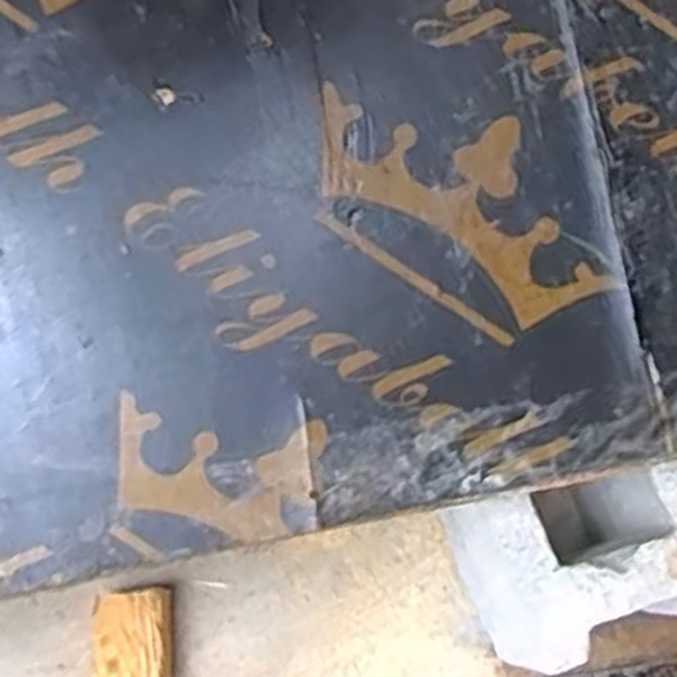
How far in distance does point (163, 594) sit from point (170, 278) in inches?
11.33

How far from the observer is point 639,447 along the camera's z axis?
48.9 centimetres

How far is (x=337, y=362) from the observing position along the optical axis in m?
0.477

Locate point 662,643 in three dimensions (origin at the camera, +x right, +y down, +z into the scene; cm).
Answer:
(22.7, 21.3, 69.2)

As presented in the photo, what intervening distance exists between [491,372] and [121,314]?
7.16 inches

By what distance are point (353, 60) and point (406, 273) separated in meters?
0.108

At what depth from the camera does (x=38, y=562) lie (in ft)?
1.528

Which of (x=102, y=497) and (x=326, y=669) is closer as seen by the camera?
(x=102, y=497)

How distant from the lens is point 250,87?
1.551 ft

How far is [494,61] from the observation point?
48.2 centimetres

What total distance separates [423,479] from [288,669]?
0.893 feet

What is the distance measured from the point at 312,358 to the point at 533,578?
17.3 centimetres

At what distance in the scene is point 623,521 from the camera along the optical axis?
0.616 metres

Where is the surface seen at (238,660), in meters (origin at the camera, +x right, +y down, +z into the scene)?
(-0.069, 0.222, 0.692)

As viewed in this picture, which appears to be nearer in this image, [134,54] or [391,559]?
[134,54]

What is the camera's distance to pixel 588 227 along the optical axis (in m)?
0.483

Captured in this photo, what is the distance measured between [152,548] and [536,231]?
241 mm

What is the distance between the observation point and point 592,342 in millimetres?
486

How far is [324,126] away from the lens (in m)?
0.475

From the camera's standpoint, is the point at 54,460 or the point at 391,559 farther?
the point at 391,559

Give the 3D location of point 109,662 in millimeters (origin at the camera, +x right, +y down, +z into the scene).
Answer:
(-150, 212, 654)
